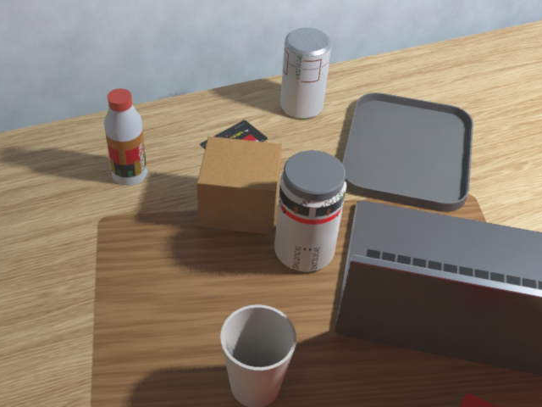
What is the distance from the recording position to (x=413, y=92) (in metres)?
1.162

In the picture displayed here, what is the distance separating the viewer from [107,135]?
0.942m

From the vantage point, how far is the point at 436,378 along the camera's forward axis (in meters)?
0.819

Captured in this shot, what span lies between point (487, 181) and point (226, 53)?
0.488 m

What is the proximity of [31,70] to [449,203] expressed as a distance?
65.6 centimetres

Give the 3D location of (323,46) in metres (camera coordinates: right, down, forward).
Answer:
(0.074, -0.219, 1.028)

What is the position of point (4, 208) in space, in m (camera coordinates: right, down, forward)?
(-0.349, 0.006, 0.958)

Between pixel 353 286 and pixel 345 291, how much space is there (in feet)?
0.056

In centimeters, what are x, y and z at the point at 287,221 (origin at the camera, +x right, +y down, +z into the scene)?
(1.9, 2.1, 85.3)

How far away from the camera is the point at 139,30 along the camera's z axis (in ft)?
3.777

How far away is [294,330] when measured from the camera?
2.418ft

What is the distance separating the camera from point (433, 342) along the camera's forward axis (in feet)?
2.653

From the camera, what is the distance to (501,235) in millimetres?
952

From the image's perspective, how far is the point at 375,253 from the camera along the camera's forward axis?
3.018ft

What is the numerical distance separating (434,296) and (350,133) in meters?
0.407

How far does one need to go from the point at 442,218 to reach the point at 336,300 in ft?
0.634

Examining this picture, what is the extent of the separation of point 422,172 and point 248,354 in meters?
0.393

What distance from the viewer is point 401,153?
106.1 cm
